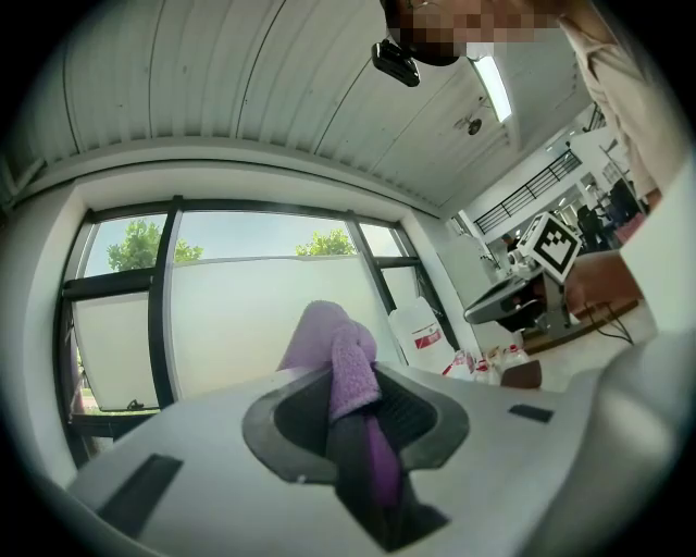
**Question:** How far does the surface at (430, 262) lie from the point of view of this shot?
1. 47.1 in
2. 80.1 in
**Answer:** 2

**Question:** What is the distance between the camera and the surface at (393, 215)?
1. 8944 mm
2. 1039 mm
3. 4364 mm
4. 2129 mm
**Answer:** 4

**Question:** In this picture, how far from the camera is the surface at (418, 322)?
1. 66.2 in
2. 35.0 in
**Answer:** 2

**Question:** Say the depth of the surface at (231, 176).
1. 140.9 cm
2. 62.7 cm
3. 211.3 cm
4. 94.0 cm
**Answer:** 4

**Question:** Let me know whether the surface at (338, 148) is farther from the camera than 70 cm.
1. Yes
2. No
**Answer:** 1

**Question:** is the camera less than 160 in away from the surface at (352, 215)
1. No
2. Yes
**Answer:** 2

